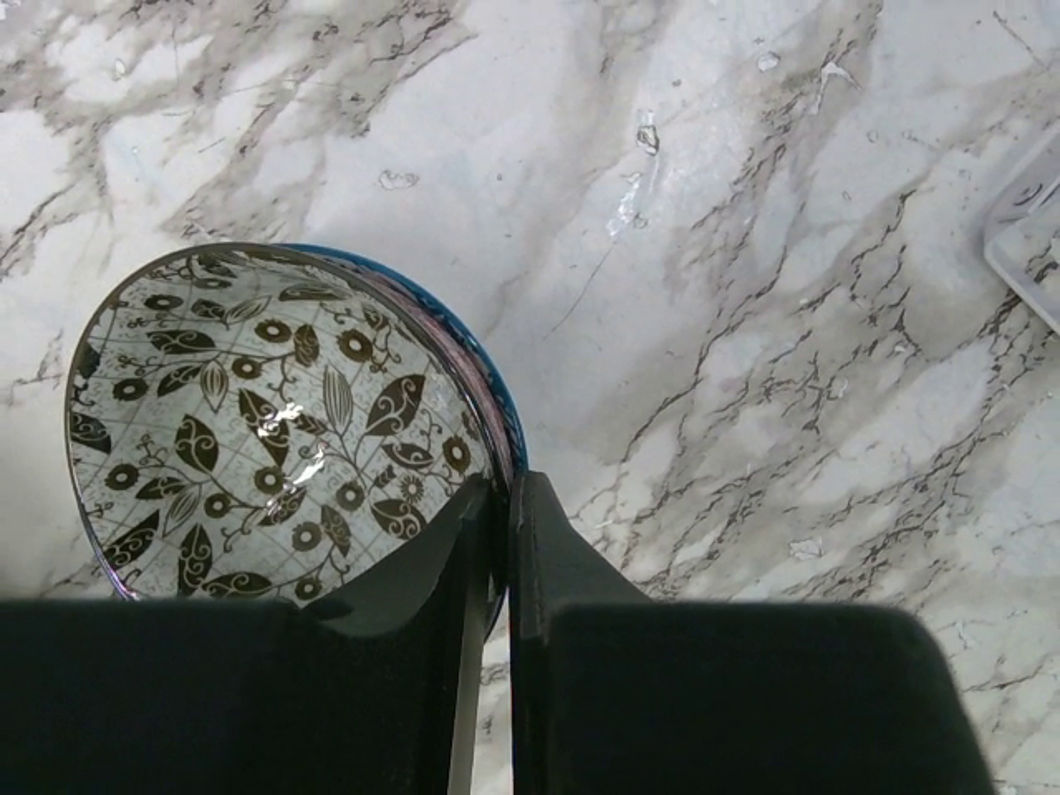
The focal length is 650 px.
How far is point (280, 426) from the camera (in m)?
0.190
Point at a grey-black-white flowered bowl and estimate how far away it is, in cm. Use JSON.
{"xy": [282, 406], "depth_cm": 18.9}
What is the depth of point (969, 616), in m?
0.223
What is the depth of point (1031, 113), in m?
0.194
